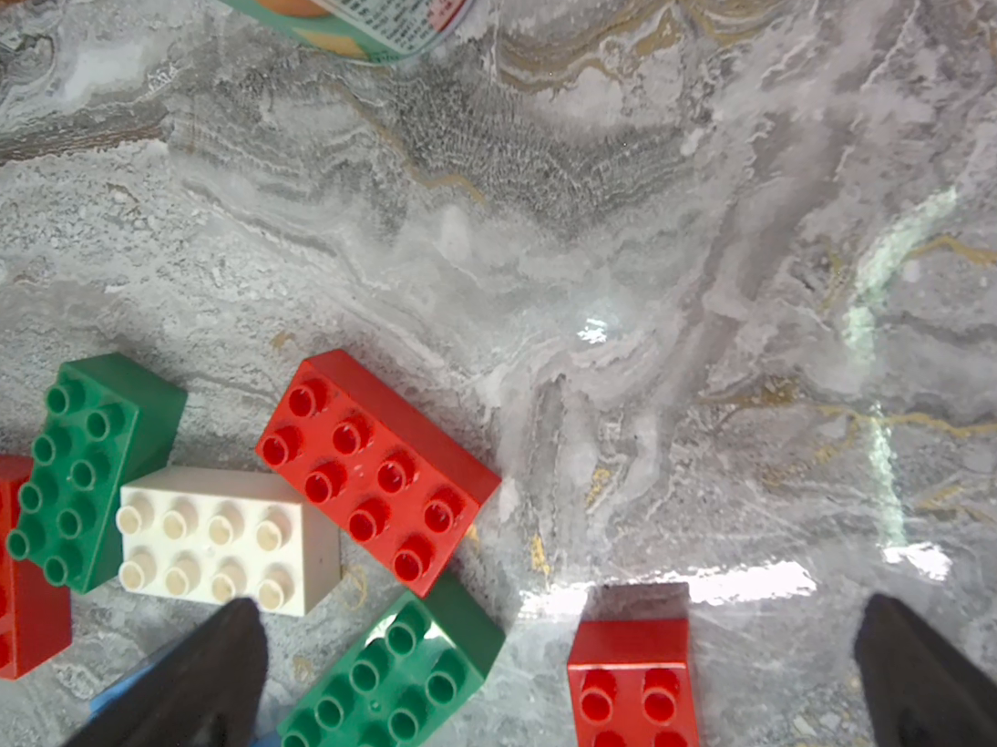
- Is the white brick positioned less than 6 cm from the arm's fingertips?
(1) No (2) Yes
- 1
